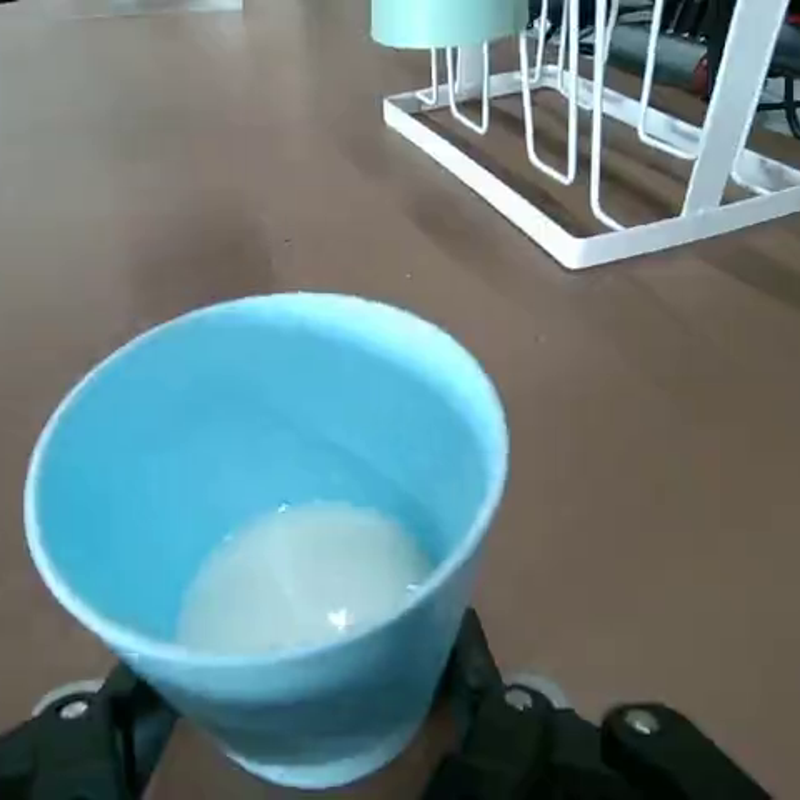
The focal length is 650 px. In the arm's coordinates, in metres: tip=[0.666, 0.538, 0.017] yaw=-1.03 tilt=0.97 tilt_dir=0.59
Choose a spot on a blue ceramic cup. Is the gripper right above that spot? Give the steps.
Blue ceramic cup: pixel (304, 669)
Where the gripper would land: (318, 628)
Gap right in the picture ≈ 0.007 m (as if seen from straight overhead; perspective puts the point's pixel left of the landing spot)
Gap up in the picture ≈ -0.043 m
Picture right, in the arm's axes = (cos(yaw), sin(yaw)) = (cos(-1.03), sin(-1.03)) = (0.515, -0.857)
Picture up, in the arm's axes = (-sin(yaw), cos(yaw)) = (0.857, 0.515)
Move = gap right × picture right + gap up × picture up = 0.007 × (0.515, -0.857) + (-0.043) × (0.857, 0.515) = (-0.033, -0.028) m
Target = tip + move = (0.666, 0.538) + (-0.033, -0.028) = (0.633, 0.510) m
Distance to move = √((-0.033)² + (-0.028)²) = 0.043 m
Lined up (within 0.02 m)? 0.043 ≥ 0.02, so no
